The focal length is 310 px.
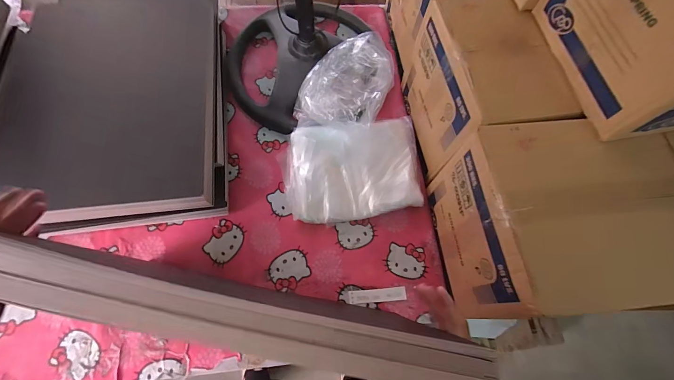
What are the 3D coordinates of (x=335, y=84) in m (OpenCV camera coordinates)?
(-0.004, -0.249, 0.740)

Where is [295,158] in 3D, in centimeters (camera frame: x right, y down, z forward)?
(-9.3, -7.1, 70.5)

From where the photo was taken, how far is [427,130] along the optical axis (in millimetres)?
698

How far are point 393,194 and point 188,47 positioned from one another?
28.76 inches

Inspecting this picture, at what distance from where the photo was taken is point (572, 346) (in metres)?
1.28

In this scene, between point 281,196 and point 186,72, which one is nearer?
point 281,196

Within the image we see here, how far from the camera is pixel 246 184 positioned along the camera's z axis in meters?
0.70

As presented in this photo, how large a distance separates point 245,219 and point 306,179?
0.519ft

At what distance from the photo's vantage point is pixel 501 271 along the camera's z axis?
1.464 feet

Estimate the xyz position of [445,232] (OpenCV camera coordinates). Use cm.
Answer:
(21.7, 8.4, 62.6)

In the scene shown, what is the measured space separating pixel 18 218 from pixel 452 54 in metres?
0.65

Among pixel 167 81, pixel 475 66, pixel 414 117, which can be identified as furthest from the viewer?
pixel 167 81

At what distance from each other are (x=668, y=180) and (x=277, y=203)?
0.69 metres

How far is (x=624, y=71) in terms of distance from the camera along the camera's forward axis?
43.1 centimetres

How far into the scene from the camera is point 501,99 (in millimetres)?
635

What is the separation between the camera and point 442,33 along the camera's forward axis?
0.56m

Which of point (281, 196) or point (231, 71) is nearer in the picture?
point (281, 196)

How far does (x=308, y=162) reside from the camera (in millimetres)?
696

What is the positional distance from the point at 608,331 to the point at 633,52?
4.406 ft

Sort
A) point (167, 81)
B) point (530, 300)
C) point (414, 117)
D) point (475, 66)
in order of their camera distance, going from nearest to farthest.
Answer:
1. point (530, 300)
2. point (475, 66)
3. point (414, 117)
4. point (167, 81)

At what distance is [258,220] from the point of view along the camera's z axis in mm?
677

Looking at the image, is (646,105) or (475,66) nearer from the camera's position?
(646,105)

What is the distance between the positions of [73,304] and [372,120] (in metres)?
0.57
